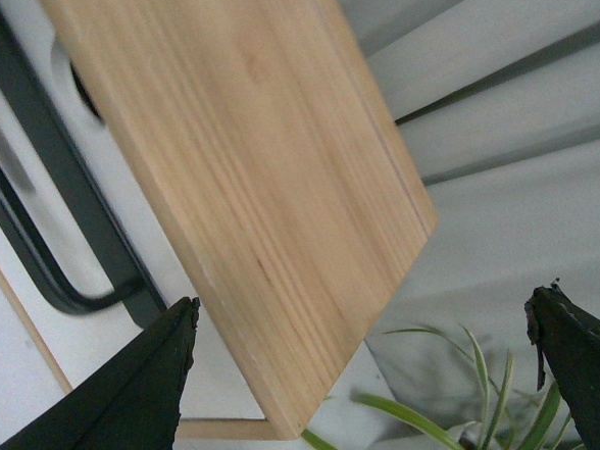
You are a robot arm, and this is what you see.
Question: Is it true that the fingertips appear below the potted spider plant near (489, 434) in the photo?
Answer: No.

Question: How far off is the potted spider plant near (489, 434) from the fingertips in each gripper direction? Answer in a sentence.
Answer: The move is 182mm right, 359mm down and 181mm forward.

